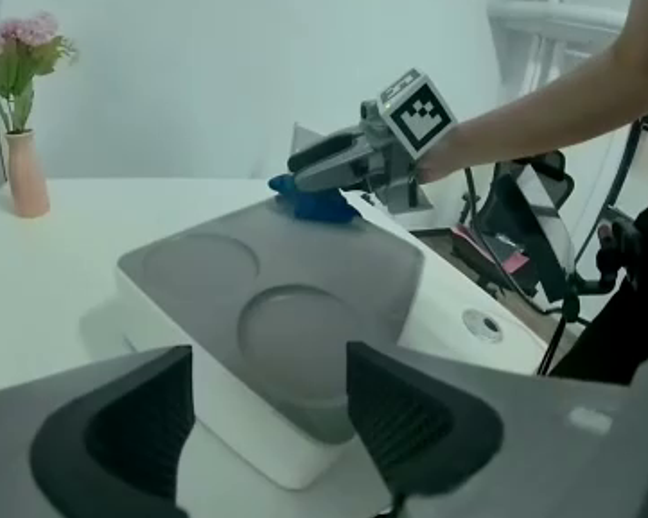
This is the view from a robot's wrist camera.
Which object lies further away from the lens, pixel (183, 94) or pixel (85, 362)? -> My answer is pixel (183, 94).
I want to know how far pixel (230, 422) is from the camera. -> It's roughly 14.8 cm from the lens.
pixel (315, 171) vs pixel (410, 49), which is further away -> Pixel (410, 49) is further.
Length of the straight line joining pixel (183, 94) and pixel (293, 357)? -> I'd say 111.6 cm.
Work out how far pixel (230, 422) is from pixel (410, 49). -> Around 179.2 cm, point to point.
